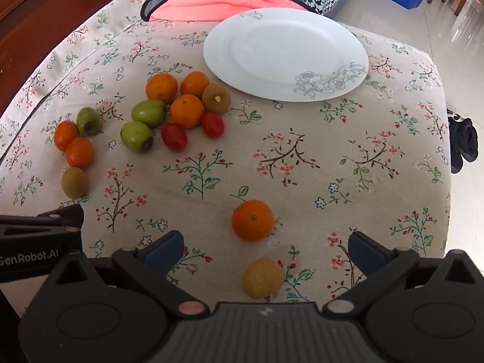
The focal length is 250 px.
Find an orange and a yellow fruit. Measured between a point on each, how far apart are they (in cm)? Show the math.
Orange: at (252, 220), depth: about 17.0 cm
Yellow fruit: at (262, 278), depth: about 15.5 cm
Offset across the image: about 3.7 cm
Depth offset = 17.0 - 15.5 = 1.5 cm
Distance = sqrt(offset across the image^2 + depth offset^2) = sqrt(3.7^2 + 1.5^2) = 4.0 cm
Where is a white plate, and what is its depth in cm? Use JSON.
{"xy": [286, 50], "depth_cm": 29.1}
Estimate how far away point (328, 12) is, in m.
0.720
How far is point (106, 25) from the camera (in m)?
0.311
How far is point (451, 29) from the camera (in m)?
1.222
